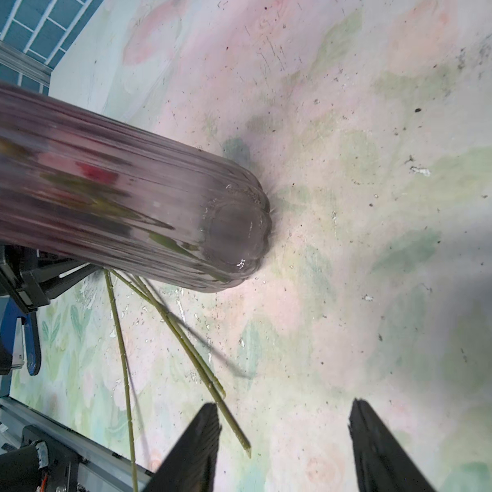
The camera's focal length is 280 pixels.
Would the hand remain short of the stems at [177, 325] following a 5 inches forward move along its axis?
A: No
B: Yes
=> B
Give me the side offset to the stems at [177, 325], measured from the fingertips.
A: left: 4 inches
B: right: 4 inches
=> A
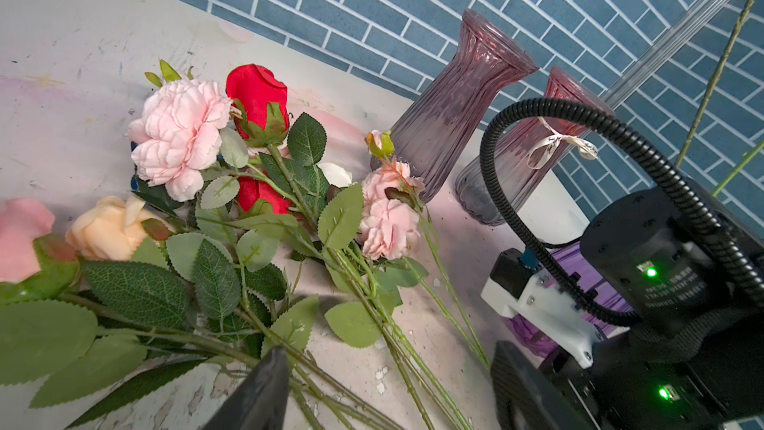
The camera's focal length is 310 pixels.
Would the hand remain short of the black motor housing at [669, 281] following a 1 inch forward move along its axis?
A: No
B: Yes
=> B
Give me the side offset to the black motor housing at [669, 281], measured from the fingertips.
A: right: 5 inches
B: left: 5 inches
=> A
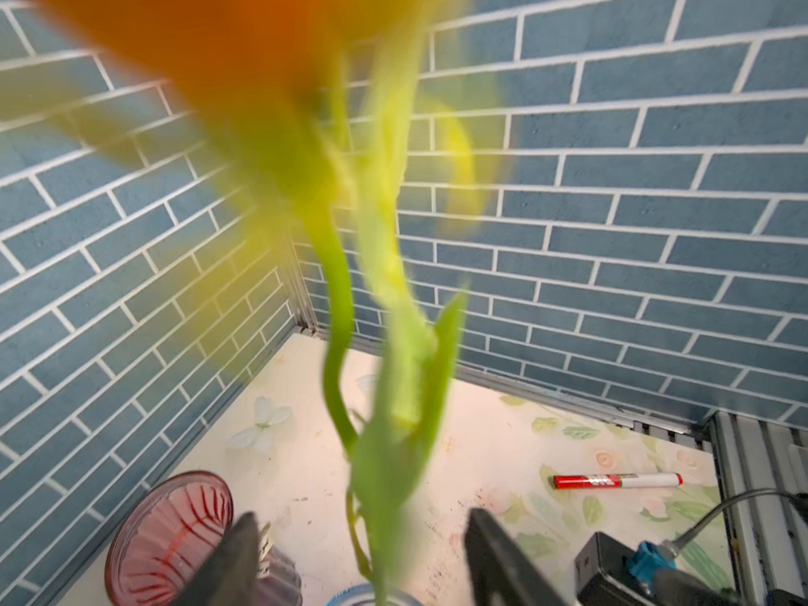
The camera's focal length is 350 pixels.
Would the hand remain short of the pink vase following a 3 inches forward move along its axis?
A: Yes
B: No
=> A
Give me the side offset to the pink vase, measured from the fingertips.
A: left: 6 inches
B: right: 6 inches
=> A
